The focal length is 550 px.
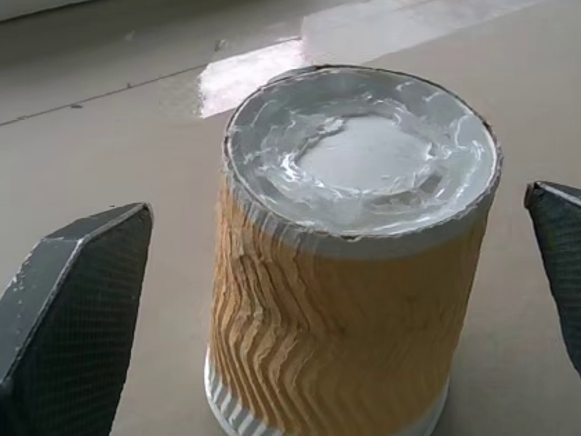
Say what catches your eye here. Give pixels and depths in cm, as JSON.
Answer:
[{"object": "lone cup", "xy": [347, 309], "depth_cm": 10.1}]

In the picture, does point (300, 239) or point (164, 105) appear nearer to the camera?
point (300, 239)

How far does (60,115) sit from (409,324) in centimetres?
18.9

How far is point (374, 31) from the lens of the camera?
0.972 ft

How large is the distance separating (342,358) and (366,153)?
0.04m

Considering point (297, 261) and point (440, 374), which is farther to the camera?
point (440, 374)

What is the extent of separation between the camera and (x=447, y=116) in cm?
10.7

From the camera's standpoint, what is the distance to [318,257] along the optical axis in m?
0.09

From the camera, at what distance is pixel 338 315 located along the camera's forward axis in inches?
4.00

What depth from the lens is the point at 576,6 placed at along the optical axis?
326 mm

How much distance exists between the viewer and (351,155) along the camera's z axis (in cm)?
10.1

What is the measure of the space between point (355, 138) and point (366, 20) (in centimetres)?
22.7

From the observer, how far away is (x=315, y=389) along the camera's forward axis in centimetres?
11.4

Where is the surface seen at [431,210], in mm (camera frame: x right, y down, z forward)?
(25, -1, 95)

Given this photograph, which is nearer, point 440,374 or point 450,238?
point 450,238

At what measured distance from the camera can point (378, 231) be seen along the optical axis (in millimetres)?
92

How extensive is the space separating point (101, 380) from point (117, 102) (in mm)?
186

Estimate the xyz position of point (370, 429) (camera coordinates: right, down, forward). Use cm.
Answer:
(1.8, 4.7, 12.2)
